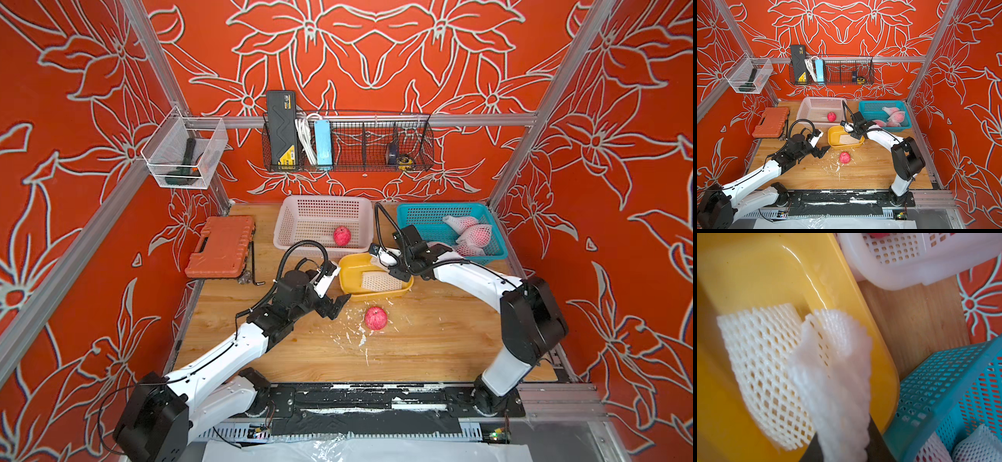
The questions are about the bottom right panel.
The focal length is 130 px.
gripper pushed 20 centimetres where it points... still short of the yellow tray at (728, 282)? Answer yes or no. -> no
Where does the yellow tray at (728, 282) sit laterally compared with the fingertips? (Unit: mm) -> 124 millimetres left, more or less.
